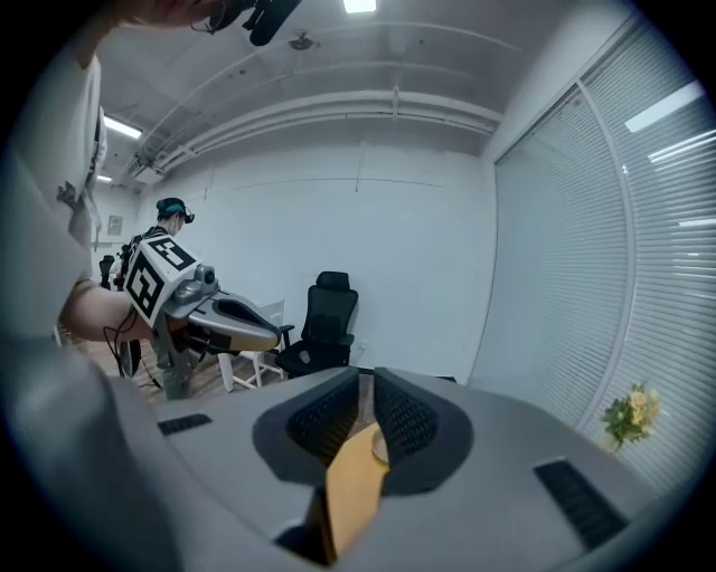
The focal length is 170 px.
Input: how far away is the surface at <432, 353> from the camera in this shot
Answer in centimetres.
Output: 162.5
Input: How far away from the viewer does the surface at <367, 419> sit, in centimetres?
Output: 116.7
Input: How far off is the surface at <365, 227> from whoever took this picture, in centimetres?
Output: 163.7
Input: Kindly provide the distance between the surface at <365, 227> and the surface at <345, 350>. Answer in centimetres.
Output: 119.2
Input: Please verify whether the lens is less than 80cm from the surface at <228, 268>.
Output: no
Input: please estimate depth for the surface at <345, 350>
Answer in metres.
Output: 1.421
